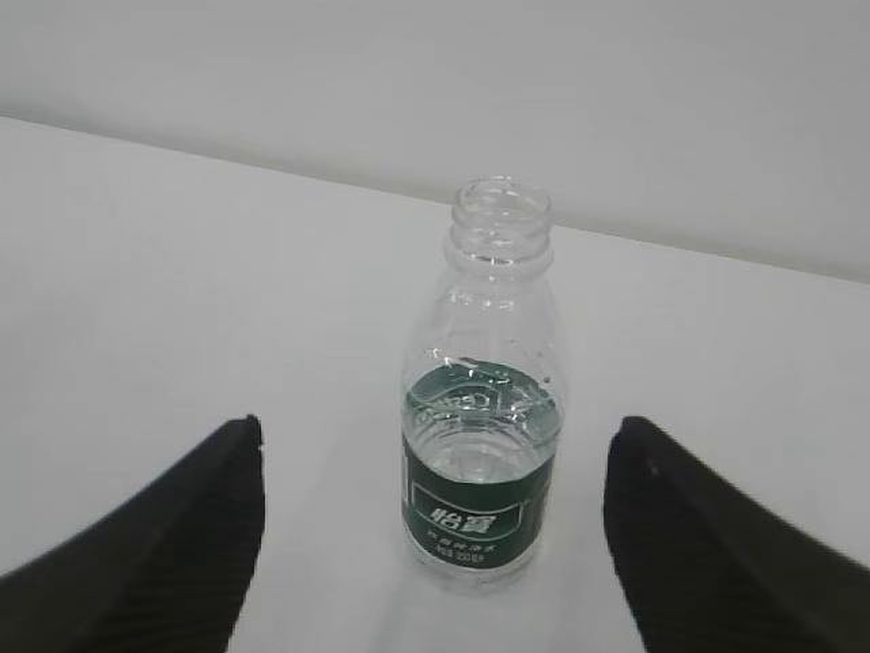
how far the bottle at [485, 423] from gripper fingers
roughly 109 mm
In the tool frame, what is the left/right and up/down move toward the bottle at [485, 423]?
right 20 mm and down 59 mm
